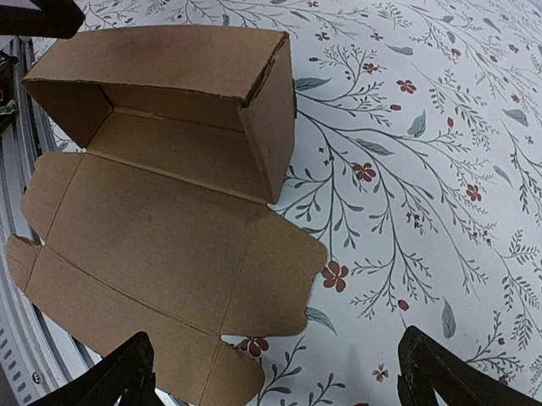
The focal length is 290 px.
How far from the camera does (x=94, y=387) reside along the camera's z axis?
0.06m

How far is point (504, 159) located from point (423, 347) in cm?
19.9

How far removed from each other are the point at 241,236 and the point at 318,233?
48mm

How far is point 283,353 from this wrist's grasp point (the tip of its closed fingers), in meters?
0.07

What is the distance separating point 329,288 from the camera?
168mm

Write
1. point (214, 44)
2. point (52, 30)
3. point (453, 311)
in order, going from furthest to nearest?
point (453, 311) > point (214, 44) > point (52, 30)

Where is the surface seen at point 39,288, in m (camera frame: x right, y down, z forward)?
(-0.193, 0.072, 0.178)

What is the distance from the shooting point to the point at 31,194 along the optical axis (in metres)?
0.20

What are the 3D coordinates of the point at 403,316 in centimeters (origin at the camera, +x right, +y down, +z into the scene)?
(8.2, 7.2, 15.7)

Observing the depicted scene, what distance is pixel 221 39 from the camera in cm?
12.0

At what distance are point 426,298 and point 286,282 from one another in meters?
0.09

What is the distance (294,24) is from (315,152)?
0.15 meters

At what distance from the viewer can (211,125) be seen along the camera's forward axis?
0.21 m

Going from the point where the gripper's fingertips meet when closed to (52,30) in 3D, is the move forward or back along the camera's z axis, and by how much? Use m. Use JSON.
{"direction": "back", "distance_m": 0.019}

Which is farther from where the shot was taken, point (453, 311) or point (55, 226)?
point (55, 226)

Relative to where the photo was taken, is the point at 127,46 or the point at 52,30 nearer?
the point at 52,30

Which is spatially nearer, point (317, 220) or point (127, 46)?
point (127, 46)

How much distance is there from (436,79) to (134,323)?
313 mm

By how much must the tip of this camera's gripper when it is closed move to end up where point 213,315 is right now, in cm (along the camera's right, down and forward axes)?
(-3.7, 1.8, 7.3)

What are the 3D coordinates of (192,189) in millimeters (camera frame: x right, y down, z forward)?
(-55, -8, 196)

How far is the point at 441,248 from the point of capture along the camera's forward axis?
16.9 centimetres

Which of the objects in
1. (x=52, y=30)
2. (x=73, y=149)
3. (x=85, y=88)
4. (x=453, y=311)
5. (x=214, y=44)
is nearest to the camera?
(x=52, y=30)

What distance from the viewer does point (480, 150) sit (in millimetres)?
190

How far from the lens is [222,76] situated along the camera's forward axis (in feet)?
0.36

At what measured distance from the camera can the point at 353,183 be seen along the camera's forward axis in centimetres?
19.0

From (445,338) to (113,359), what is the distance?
182mm

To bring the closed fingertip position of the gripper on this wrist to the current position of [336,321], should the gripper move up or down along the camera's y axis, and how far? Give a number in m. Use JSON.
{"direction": "down", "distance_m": 0.020}
